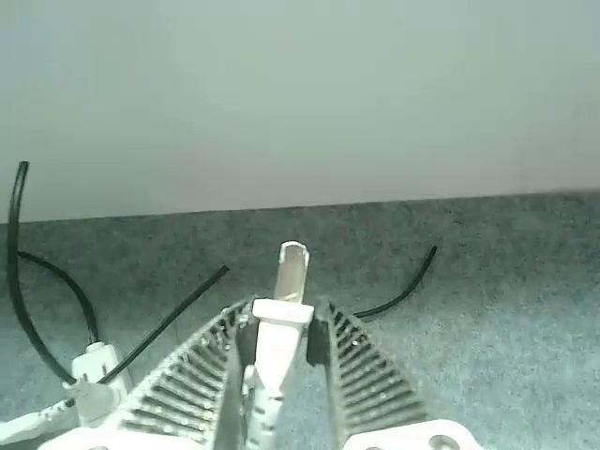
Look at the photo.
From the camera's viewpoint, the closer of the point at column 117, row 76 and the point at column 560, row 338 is the point at column 117, row 76.
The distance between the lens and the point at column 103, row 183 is 32.7 cm.
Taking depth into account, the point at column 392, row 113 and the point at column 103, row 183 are 22.3 cm apart.
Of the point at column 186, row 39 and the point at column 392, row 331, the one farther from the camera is the point at column 392, row 331.
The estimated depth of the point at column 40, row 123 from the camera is 27.5 cm.
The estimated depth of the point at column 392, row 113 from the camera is 27.1 cm.
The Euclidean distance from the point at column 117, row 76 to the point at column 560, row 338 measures 33.5 cm.
